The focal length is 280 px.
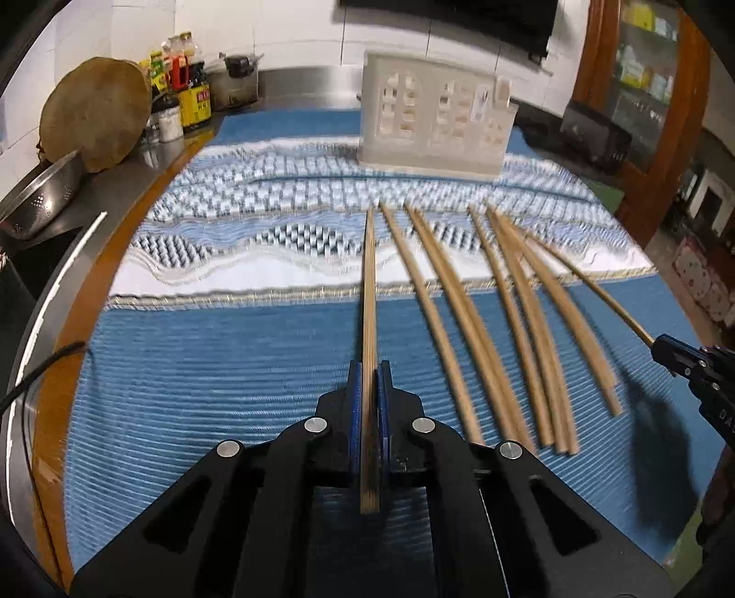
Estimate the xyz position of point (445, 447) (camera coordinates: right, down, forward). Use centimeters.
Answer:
(2.1, 4.1, 6.9)

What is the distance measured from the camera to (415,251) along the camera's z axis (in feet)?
0.718

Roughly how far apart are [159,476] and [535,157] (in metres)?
0.714

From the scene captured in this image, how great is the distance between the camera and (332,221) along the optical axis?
0.236m

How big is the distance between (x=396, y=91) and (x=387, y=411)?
0.297 meters

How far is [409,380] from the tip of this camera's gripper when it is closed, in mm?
30

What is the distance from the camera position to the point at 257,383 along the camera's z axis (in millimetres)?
138

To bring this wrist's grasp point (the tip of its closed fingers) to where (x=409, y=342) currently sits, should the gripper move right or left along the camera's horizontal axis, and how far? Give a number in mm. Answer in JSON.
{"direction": "right", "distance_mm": 23}

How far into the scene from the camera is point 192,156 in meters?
0.331

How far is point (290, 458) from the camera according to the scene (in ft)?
0.210

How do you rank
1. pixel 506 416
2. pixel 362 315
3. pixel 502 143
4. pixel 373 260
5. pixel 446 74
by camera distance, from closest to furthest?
1. pixel 506 416
2. pixel 362 315
3. pixel 373 260
4. pixel 446 74
5. pixel 502 143

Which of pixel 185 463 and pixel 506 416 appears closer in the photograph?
pixel 185 463

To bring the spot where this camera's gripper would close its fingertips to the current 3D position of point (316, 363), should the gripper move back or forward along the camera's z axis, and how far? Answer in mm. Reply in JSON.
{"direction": "forward", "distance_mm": 19}

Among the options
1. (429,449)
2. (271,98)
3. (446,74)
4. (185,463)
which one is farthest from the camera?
(271,98)

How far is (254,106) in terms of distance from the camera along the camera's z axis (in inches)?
26.88

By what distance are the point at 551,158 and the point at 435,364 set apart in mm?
905

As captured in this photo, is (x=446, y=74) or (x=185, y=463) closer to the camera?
(x=185, y=463)

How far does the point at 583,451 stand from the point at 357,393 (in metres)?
0.149

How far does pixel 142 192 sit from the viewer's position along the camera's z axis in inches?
11.88

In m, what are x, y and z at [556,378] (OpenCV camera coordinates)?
(0.119, 0.052, 0.148)

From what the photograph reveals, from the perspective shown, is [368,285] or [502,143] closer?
[368,285]

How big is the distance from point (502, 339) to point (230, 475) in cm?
16.9

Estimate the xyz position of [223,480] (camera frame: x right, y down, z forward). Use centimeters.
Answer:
(-3.7, 4.5, 5.3)

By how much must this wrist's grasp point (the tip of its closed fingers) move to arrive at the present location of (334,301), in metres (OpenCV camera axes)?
(-0.023, -0.032, 0.049)

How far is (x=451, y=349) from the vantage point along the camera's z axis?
15.9cm

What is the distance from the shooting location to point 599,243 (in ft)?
0.923

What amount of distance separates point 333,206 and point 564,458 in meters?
0.267
